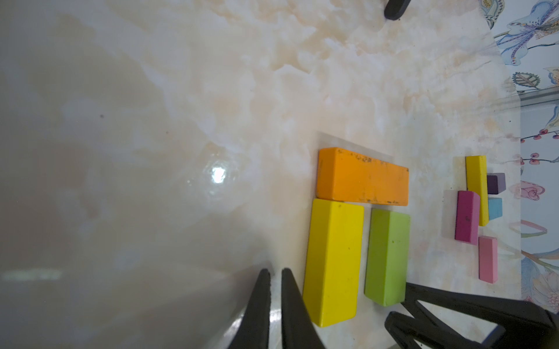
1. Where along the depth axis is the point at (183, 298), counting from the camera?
Approximately 7.8 centimeters.
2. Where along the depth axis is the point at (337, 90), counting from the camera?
Approximately 13.1 centimeters.
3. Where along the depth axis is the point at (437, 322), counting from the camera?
Approximately 14.0 centimeters.
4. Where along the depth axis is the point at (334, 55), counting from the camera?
Approximately 13.1 centimeters.
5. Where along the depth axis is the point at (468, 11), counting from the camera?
Approximately 29.9 centimeters.
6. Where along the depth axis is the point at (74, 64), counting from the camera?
Approximately 6.3 centimeters.
